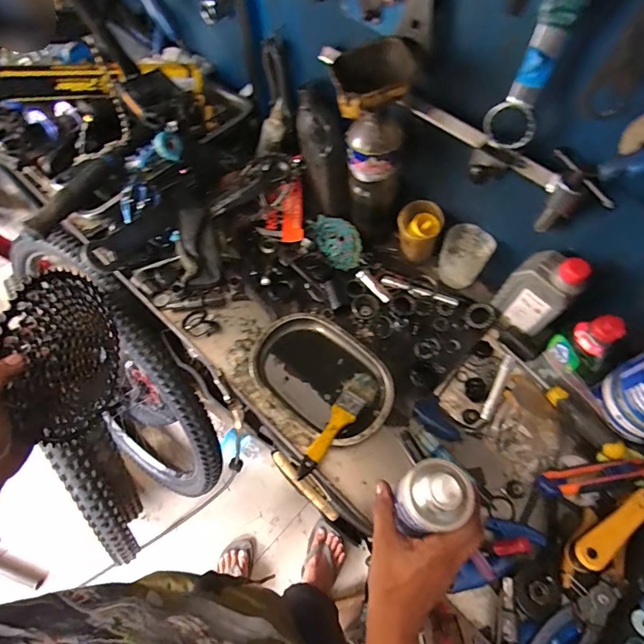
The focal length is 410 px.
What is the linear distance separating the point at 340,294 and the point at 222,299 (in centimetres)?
20.3

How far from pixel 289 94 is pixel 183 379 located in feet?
2.074

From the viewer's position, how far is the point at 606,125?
1.353 ft

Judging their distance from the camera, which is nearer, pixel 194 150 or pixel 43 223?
pixel 43 223

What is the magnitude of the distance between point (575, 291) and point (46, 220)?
0.772 meters

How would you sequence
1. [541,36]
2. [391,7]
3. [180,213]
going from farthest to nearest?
1. [180,213]
2. [391,7]
3. [541,36]

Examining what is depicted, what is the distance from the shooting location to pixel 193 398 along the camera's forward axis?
0.954 metres

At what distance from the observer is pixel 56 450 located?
0.782m

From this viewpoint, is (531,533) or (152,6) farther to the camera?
(152,6)

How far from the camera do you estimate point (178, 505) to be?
1320 millimetres

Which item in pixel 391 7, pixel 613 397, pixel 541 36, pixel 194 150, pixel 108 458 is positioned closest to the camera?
pixel 541 36

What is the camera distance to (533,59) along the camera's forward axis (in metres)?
0.395

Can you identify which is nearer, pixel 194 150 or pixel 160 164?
pixel 160 164

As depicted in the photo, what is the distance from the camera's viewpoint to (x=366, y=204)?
2.195 feet

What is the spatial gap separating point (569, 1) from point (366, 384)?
475 mm

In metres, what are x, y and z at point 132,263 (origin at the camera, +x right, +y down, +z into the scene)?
(-0.334, -0.103, 0.716)

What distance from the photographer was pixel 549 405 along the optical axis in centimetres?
58.2

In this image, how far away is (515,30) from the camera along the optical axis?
1.421 ft

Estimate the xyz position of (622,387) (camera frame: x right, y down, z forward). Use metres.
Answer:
(0.373, 0.082, 0.503)

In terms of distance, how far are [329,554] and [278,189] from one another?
1065 mm

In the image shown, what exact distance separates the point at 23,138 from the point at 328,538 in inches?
49.03

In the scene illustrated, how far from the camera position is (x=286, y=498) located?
133.6cm

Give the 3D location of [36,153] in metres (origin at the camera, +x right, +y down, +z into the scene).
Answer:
(-0.508, -0.301, 0.722)
